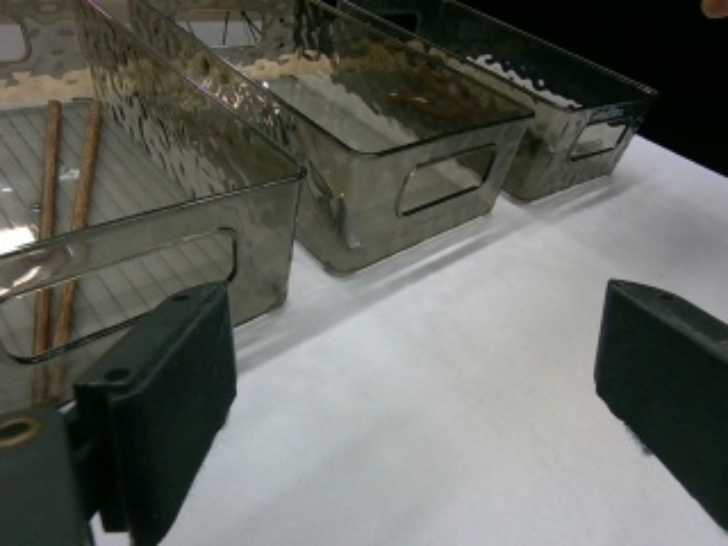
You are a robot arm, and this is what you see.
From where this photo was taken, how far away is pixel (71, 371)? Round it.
Looks like 0.18 m.
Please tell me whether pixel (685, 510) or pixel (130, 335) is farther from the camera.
That would be pixel (685, 510).
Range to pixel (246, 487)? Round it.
Depth: 0.18 m.
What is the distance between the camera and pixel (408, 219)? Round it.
About 0.28 m.
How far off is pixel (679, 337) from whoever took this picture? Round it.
I'd estimate 0.08 m.
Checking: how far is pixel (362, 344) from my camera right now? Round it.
I'd estimate 0.24 m.
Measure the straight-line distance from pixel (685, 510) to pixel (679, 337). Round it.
They're about 0.18 m apart.
